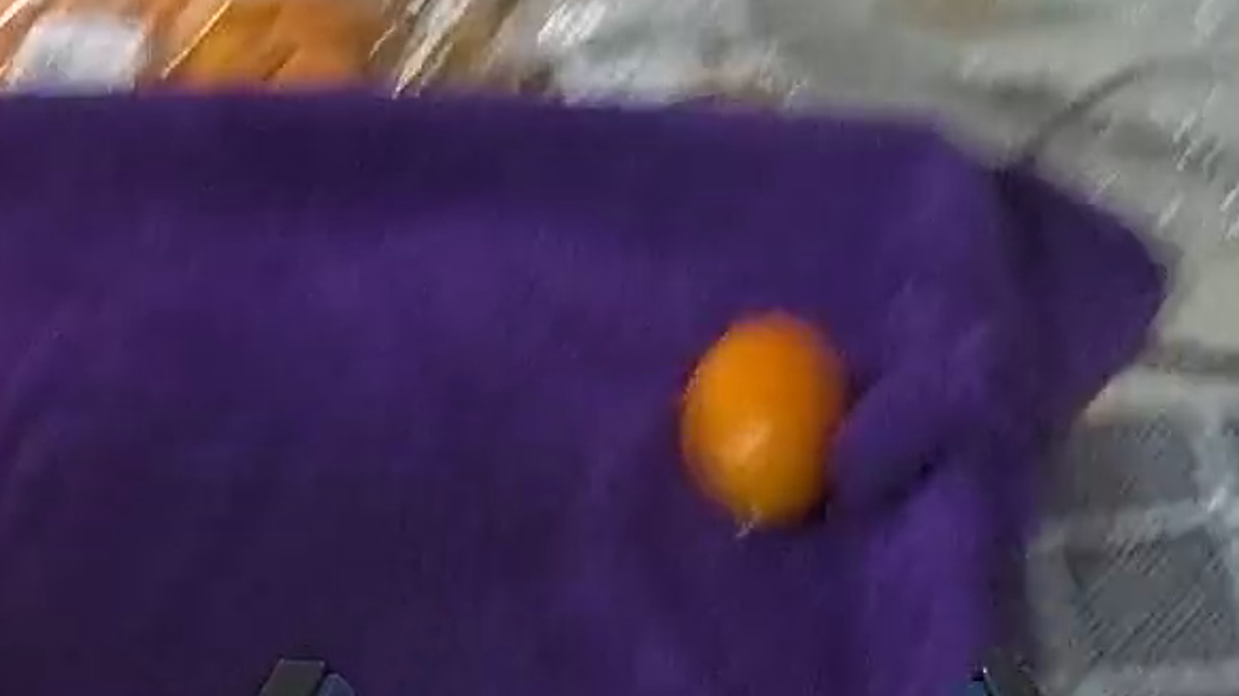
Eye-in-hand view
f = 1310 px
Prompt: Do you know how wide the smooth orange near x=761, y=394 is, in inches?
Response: 1.2 in.

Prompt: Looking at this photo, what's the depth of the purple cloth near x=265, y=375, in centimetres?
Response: 30.1 cm.

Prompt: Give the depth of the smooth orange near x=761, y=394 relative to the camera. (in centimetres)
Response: 25.5 cm.

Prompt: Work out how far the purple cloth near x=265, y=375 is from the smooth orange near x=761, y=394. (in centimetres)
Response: 12.2 cm.

